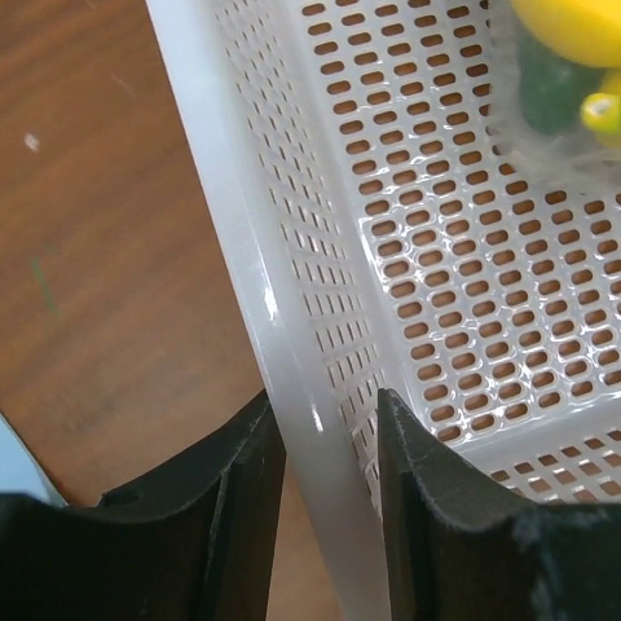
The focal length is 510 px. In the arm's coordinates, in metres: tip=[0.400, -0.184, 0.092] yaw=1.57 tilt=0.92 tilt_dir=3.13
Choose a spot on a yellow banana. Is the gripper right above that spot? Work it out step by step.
Yellow banana: at (598, 32)
Spot straight below the gripper: (332, 397)
Gap right in the picture ≈ 0.064 m
Gap up in the picture ≈ 0.090 m
Picture right, in the arm's axes = (cos(yaw), sin(yaw)) = (cos(1.57), sin(1.57)) = (0.001, 1.000)
Picture up, in the arm's axes = (-sin(yaw), cos(yaw)) = (-1.000, 0.001)
Move = gap right · picture right + gap up · picture up = 0.064 · (0.001, 1.000) + 0.090 · (-1.000, 0.001) = (-0.090, 0.064) m
New position = tip + move = (0.400, -0.184) + (-0.090, 0.064) = (0.310, -0.120) m
Length of the move = √((-0.090)² + 0.064²) = 0.110 m
Lined up (within 0.02 m)? 0.110 ≥ 0.02, so no
